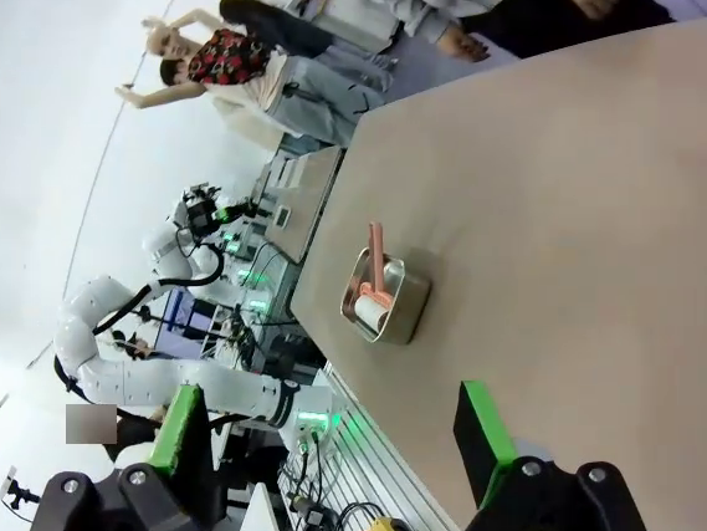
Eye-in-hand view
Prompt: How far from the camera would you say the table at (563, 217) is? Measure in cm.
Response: 45.5 cm

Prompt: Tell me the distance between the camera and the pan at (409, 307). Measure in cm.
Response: 63.6 cm

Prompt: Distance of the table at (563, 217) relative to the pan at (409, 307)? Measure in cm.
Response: 26.1 cm

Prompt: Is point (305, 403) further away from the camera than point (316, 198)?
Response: No

